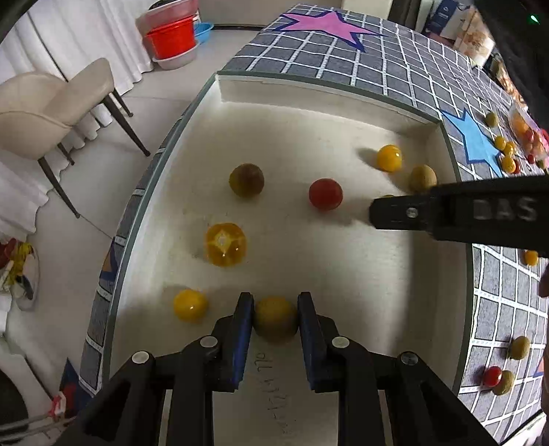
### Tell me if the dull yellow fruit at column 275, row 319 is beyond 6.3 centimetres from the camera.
Yes

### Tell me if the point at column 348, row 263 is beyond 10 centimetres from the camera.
Yes

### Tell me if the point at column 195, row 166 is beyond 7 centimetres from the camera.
Yes

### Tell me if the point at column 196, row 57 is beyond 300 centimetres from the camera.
No

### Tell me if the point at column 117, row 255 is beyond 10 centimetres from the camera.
Yes

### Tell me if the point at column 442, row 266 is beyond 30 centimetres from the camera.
No

